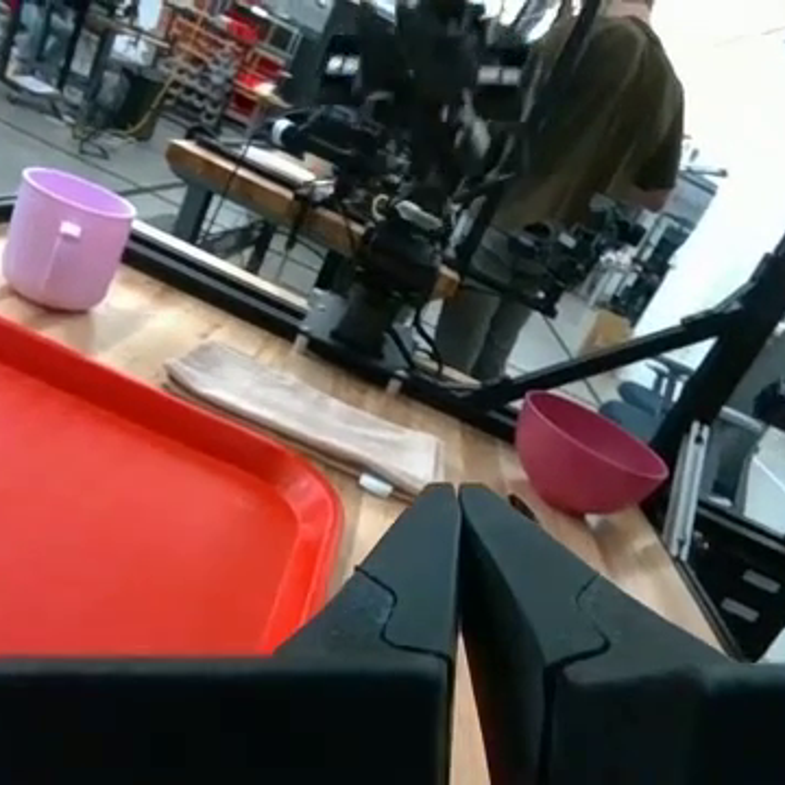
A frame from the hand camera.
Query: Tell me the width of the bowl at x=596, y=469 in the real world. [cm]
Result: approx. 13.5 centimeters
Query: I'd like the distance from the camera to the bowl at x=596, y=469. [cm]
Result: approx. 63.8 centimeters
